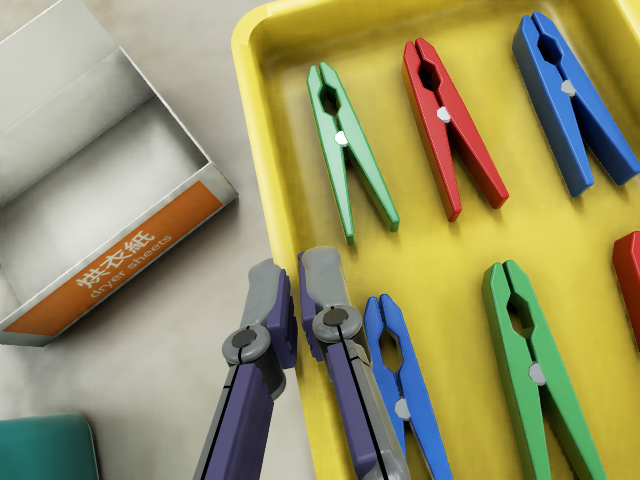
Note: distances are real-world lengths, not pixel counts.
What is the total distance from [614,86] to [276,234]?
0.132 metres

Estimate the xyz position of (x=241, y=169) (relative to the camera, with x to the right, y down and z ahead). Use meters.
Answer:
(-0.044, -0.039, 0.241)

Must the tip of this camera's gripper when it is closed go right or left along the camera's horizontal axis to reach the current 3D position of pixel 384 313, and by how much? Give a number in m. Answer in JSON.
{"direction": "right", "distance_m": 0.026}

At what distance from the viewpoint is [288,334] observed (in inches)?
4.46

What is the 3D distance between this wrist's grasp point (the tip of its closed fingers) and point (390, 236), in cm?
4.5

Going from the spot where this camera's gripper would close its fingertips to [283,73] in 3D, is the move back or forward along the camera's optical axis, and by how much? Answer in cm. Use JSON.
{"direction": "forward", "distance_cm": 5.1}

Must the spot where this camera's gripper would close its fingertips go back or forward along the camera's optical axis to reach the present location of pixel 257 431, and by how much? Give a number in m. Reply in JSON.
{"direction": "back", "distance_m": 0.038}

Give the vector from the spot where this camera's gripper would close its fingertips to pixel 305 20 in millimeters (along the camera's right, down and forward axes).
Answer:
(1, -102, 38)

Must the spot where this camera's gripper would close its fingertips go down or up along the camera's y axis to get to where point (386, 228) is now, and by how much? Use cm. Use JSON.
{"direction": "up", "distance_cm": 2.2}

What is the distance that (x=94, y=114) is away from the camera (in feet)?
0.809

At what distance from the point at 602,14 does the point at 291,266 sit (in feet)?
0.464

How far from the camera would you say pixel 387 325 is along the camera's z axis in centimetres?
13.3

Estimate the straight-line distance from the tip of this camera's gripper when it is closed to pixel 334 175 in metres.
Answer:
0.047

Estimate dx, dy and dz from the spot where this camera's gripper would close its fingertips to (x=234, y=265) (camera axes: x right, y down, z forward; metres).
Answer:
(-0.038, -0.005, 0.097)

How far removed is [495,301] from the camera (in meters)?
0.132

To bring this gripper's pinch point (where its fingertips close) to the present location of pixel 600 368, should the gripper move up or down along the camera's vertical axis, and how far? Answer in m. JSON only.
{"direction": "down", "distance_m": 0.022}

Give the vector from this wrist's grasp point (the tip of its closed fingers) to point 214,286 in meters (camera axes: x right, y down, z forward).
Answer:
(-0.048, 0.006, 0.095)

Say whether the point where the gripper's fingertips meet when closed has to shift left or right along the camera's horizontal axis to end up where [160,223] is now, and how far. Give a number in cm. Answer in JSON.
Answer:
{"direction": "left", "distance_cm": 7.0}

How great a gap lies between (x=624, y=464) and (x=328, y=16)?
0.584ft

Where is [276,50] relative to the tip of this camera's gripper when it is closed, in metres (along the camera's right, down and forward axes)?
(-0.011, -0.095, 0.048)
